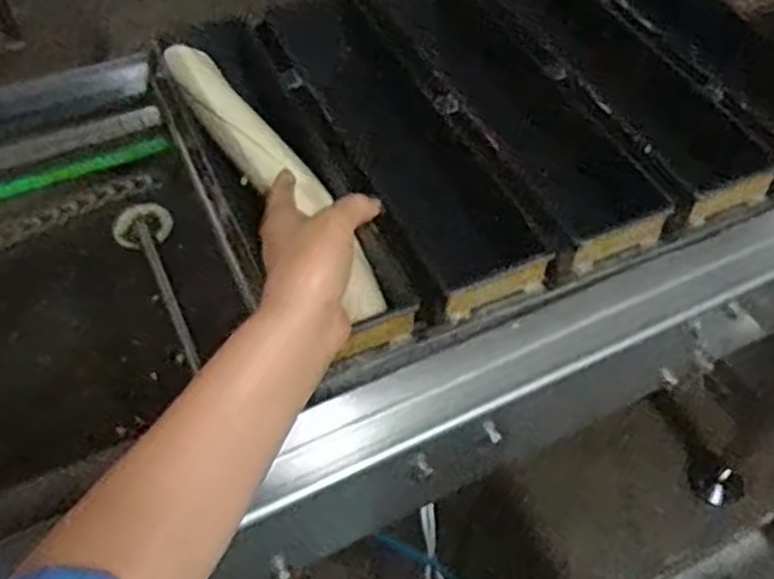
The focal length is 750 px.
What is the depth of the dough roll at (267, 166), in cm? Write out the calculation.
Edge pixels: (175, 45), (380, 315)
Real size ≈ 28.7 cm
Size in the image = √((380 − 175)² + (315 − 45)²) = 339 px
Distance = focal length × real size ÷ size in the image = 750 × 28.7 ÷ 339 = 63.5 cm
